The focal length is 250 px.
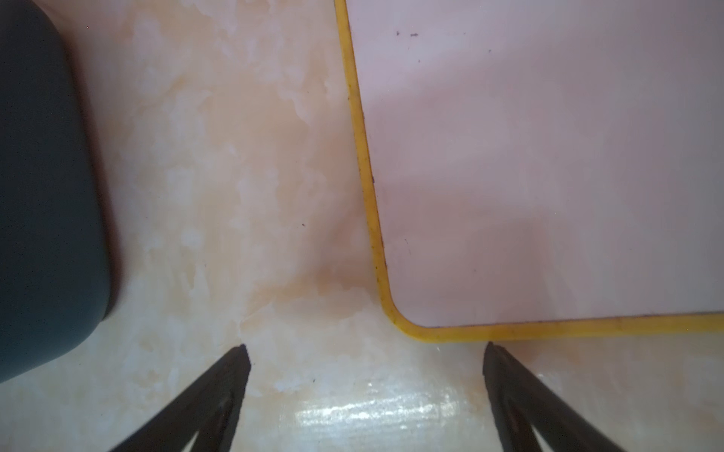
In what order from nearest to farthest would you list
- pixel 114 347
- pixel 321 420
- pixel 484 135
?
pixel 484 135 < pixel 321 420 < pixel 114 347

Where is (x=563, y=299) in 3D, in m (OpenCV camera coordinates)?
(0.080, 0.029, 0.100)

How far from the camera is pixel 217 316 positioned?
5.62 inches

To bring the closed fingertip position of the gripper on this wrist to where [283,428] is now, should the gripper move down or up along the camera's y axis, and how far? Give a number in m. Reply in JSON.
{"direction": "down", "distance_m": 0.050}

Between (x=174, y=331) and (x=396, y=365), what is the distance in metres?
0.13

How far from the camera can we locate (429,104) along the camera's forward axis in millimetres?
111

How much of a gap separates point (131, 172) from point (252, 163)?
0.294 ft

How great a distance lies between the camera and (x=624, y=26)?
94 mm

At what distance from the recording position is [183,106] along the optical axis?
0.15m

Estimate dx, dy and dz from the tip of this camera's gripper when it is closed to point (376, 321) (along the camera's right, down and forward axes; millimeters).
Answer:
(7, -7, 24)

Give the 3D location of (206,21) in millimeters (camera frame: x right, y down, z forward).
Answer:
(-88, -106, 143)

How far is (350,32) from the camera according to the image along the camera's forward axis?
0.395 feet

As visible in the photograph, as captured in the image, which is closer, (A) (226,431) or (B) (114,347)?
(A) (226,431)

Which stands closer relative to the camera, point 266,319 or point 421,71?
point 421,71

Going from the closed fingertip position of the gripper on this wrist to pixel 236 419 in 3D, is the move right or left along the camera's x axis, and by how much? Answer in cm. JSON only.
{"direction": "left", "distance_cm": 4.6}

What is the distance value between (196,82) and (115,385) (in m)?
0.19

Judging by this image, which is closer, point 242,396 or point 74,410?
point 242,396

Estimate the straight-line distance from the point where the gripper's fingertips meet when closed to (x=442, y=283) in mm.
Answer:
46

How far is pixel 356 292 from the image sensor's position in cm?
12.1

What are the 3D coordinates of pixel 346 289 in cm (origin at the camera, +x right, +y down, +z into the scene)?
(-0.7, 3.1, 12.3)

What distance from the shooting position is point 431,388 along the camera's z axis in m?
0.11

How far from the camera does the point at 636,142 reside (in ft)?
0.30

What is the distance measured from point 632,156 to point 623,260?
3.6cm

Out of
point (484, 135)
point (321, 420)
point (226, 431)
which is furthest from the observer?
point (321, 420)

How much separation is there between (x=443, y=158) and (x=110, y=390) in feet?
0.81

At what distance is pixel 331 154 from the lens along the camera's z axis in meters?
0.12

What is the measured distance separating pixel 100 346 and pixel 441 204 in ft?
0.77
